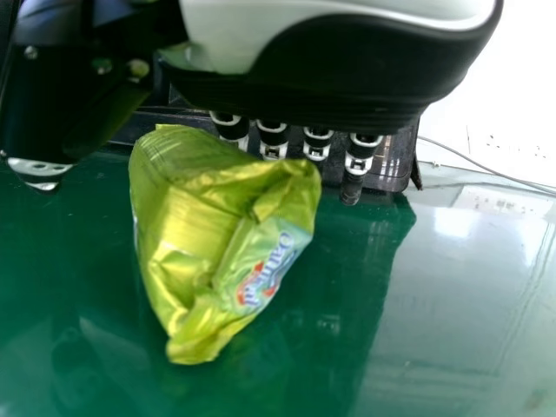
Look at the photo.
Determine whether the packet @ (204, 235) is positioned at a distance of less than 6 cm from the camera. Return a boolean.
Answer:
false
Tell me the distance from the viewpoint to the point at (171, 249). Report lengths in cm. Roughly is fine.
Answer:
~7 cm
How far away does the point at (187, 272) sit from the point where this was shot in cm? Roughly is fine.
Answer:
~7 cm
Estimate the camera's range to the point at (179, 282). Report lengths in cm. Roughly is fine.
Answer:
~7 cm
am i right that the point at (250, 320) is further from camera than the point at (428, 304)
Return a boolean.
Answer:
false
